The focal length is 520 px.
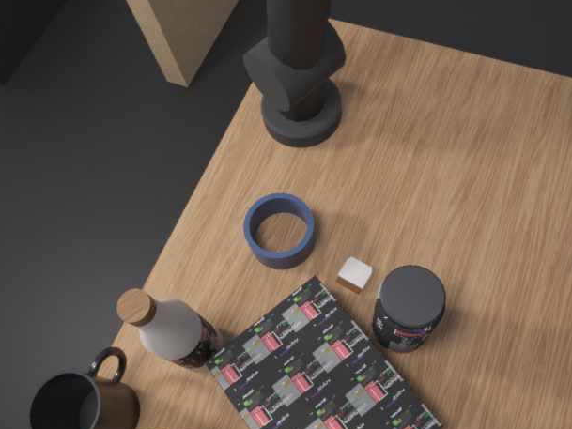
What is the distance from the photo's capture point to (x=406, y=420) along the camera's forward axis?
551 millimetres

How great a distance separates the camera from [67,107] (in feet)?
6.373

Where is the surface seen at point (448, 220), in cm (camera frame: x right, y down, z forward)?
(21.8, 0.8, 69.7)

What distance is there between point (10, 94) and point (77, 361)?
1.091 meters

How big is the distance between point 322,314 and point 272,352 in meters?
0.072

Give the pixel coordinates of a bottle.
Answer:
(171, 329)

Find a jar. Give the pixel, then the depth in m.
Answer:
(408, 308), 0.507 m

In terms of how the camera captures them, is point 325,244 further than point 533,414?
Yes

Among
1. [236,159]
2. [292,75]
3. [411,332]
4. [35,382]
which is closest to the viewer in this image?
[411,332]

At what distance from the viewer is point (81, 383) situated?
61.6 cm

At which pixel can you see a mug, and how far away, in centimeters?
(77, 406), 64.0 centimeters

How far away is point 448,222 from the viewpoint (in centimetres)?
69.6

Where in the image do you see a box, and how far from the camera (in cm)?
[317, 377], 57.8 cm

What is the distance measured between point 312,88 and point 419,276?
287 mm

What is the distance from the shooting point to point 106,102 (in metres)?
1.930

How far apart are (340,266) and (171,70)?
138.6cm

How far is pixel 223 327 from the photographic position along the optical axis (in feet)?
2.210

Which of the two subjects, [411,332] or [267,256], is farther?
[267,256]

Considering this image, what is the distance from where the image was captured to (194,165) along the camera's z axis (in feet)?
5.837

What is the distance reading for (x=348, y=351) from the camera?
58.6cm

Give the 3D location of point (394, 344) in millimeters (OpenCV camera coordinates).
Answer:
(123, 148, 590)
